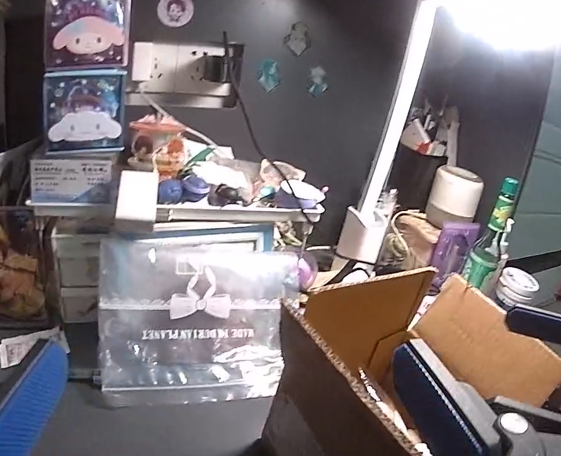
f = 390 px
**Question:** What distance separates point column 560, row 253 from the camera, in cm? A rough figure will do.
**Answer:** Approximately 97 centimetres

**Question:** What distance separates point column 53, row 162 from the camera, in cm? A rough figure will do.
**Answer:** Approximately 35 centimetres

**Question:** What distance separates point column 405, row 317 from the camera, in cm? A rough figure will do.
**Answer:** Approximately 34 centimetres

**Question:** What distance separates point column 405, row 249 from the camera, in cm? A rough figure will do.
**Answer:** Approximately 63 centimetres

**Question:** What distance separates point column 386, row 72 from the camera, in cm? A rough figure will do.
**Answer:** Approximately 62 centimetres

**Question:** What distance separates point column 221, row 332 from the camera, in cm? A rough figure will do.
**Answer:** Approximately 40 centimetres

